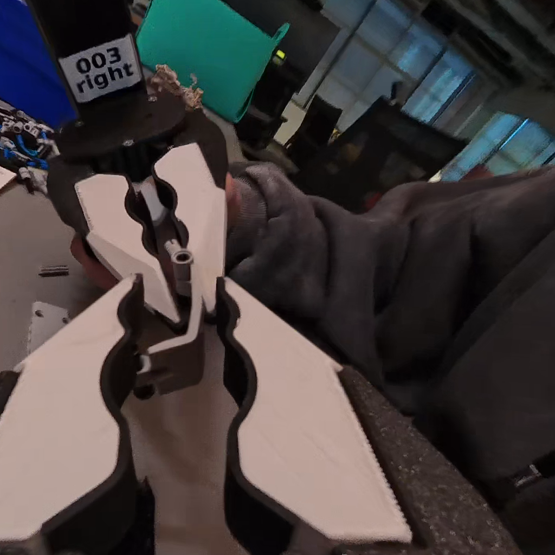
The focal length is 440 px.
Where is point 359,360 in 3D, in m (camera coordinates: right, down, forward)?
(0.067, 0.078, 0.409)

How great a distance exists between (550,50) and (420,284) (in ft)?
20.529

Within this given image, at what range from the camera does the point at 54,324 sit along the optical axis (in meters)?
0.242

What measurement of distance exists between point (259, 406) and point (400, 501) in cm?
2.8

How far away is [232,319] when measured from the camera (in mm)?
120

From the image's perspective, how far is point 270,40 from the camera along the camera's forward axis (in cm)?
141.3

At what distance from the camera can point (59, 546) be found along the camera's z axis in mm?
54

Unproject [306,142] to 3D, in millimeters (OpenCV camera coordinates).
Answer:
(210, -1308, 4725)

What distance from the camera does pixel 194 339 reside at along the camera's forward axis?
0.136 metres

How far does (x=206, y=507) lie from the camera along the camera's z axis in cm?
21.1

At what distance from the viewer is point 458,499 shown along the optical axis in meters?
0.072

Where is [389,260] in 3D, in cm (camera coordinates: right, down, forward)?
(9.1, -1.0, 41.9)

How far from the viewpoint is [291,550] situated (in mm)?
64

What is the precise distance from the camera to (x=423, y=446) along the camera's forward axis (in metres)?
0.081
